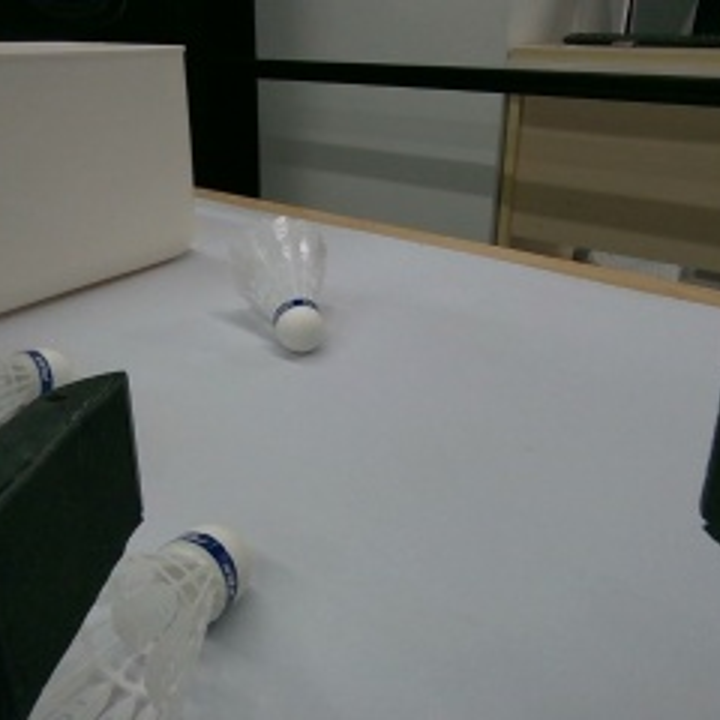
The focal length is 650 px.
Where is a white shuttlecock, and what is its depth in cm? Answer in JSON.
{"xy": [277, 256], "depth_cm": 36.8}
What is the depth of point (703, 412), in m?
0.301
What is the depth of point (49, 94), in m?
0.371
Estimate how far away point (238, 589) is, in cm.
19.1
